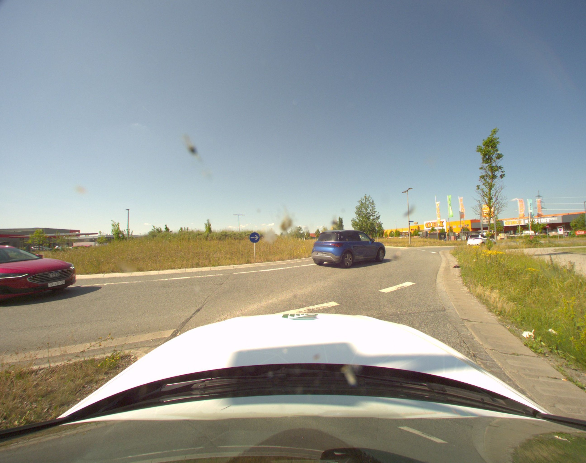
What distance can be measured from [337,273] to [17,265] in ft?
29.9

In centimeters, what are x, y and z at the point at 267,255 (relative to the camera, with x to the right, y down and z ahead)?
(-170, 144, 1251)

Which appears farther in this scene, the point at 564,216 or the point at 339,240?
the point at 564,216

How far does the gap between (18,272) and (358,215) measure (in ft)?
169

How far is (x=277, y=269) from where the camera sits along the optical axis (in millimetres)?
9175

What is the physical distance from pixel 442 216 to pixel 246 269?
45.3 m

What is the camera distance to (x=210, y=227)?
19.9 meters

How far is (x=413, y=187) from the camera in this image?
85.7 ft

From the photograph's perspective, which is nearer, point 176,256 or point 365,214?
point 176,256

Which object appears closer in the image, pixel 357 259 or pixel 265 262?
pixel 357 259

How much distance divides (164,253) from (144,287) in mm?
7136

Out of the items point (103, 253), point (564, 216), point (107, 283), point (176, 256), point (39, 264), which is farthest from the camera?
point (564, 216)

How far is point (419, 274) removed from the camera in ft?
24.0

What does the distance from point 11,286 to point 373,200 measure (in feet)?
170

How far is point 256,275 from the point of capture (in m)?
7.93

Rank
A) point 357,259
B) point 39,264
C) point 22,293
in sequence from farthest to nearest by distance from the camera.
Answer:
point 357,259, point 39,264, point 22,293

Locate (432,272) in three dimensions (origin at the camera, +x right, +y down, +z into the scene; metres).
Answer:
(4.76, 1.45, 7.68)

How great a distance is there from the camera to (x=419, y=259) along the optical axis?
1117 centimetres

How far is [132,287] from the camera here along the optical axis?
22.0 feet

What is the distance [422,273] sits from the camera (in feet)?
24.2

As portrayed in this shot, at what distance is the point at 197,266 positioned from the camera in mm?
10080

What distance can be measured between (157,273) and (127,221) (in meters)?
34.2

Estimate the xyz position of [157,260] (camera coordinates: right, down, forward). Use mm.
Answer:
(-6670, 1438, 10452)
